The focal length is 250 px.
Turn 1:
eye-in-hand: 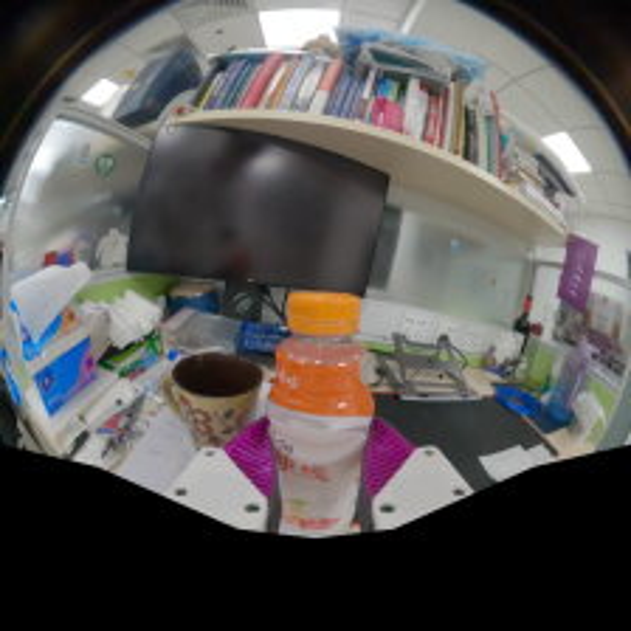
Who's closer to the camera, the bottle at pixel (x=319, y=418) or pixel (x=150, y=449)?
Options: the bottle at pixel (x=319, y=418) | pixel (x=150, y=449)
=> the bottle at pixel (x=319, y=418)
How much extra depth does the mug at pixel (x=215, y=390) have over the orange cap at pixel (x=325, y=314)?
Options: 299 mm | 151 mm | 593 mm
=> 151 mm
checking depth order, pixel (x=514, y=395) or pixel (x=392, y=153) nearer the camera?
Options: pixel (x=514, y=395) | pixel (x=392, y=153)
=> pixel (x=392, y=153)
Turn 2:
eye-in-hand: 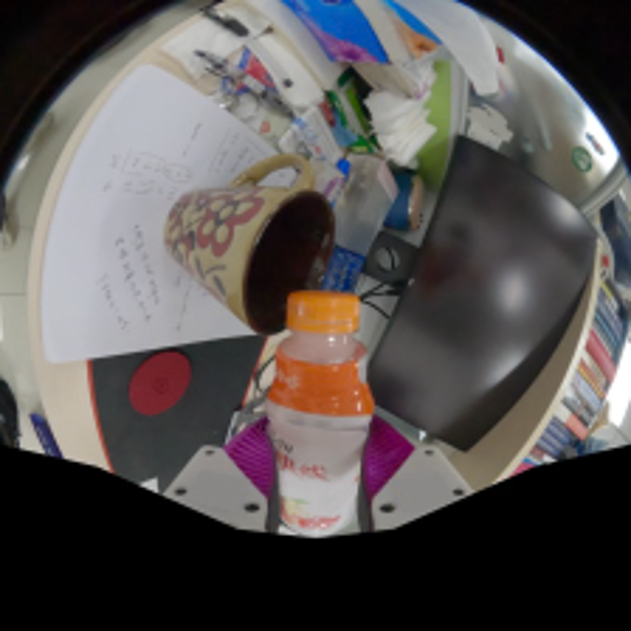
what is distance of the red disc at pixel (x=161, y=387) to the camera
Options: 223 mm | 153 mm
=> 223 mm
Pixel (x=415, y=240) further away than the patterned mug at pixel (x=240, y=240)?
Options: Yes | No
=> Yes
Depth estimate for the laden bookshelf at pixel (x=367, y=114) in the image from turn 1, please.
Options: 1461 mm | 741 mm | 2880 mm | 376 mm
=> 376 mm
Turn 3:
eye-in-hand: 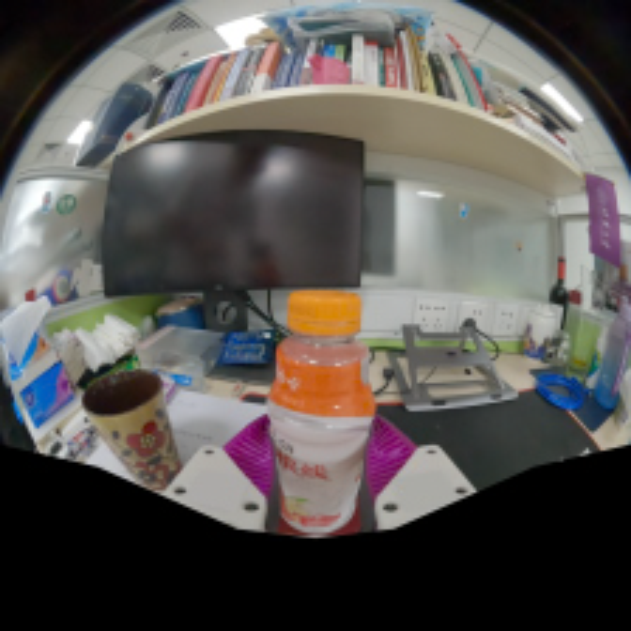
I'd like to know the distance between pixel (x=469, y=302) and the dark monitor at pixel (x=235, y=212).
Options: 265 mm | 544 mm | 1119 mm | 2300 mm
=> 544 mm
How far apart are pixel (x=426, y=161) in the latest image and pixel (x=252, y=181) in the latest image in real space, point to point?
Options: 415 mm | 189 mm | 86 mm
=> 415 mm
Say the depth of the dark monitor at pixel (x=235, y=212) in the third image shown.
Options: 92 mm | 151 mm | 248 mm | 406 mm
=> 406 mm
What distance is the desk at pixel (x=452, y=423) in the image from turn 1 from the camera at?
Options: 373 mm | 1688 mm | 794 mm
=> 373 mm
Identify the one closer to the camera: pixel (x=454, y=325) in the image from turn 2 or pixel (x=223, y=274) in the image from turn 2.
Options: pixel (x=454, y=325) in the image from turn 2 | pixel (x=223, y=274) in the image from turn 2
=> pixel (x=223, y=274) in the image from turn 2
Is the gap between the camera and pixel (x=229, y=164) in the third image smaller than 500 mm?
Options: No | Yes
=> Yes
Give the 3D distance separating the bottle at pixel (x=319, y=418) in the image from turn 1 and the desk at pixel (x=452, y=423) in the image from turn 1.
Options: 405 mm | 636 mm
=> 405 mm
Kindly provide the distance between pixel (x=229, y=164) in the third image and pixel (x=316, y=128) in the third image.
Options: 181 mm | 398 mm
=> 181 mm
